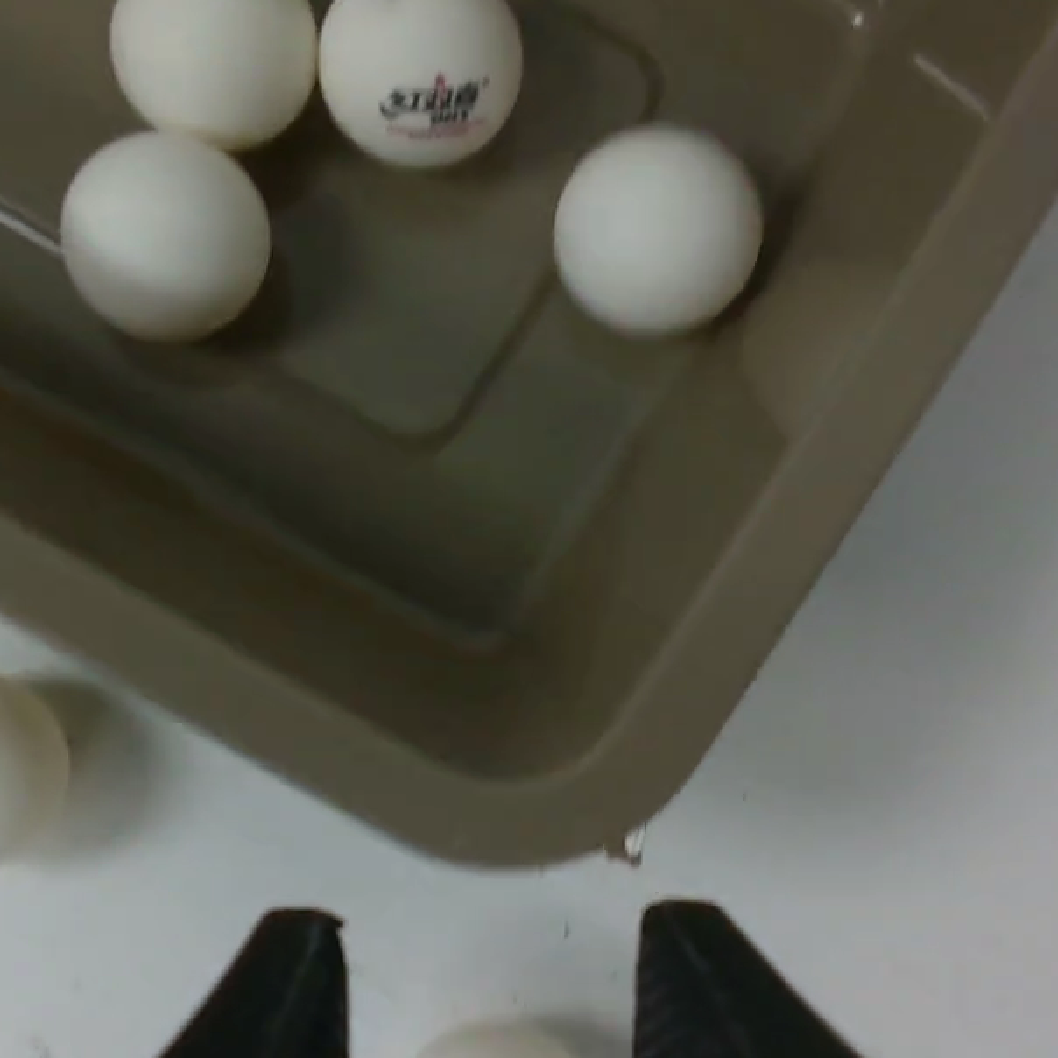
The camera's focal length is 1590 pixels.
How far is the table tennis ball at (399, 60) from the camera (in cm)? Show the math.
Real size ≈ 3.8 cm
Edge pixels: (319, 60), (522, 60)
Size in pixels = 522 - 319 = 203 px
Distance = focal length · real size / size in pixels = 1590 · 3.8 / 203 = 29.8 cm
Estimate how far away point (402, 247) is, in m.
0.33
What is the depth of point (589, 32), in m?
0.33
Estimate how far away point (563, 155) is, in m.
0.33
